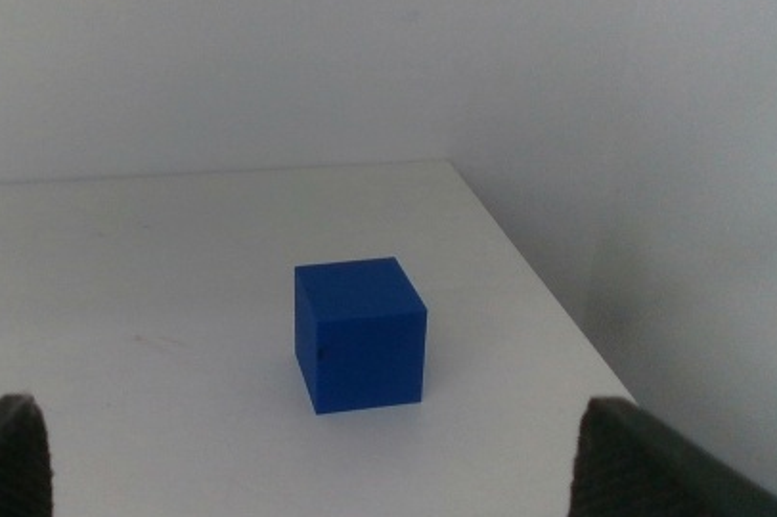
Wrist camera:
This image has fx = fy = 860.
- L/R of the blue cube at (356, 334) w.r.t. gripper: right
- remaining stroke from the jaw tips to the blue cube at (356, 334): 24.1 centimeters
